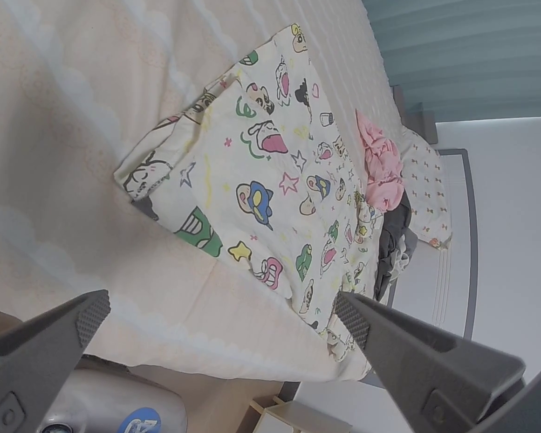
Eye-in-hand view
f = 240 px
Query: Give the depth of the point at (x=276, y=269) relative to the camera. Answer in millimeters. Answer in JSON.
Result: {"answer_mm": 258}
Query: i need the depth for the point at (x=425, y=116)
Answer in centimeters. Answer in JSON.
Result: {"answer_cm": 163.5}
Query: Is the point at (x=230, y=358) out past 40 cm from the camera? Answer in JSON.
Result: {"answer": false}
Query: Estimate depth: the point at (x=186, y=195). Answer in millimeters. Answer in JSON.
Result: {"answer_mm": 151}
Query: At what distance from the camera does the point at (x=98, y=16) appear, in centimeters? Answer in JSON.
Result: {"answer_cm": 9.2}
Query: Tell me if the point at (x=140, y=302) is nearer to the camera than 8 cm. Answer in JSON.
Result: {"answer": false}
